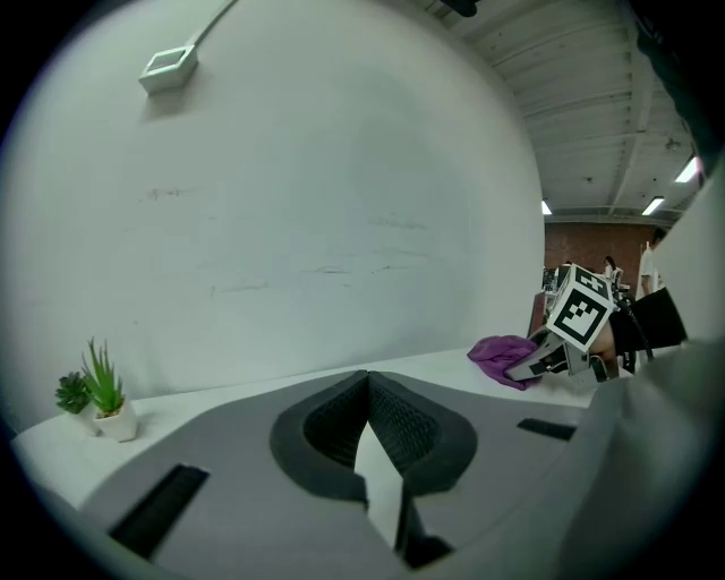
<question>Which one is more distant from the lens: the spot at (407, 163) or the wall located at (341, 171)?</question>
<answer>the spot at (407, 163)</answer>
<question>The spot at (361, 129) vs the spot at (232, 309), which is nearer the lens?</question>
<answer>the spot at (232, 309)</answer>
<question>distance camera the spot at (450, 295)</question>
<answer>16.5 inches</answer>
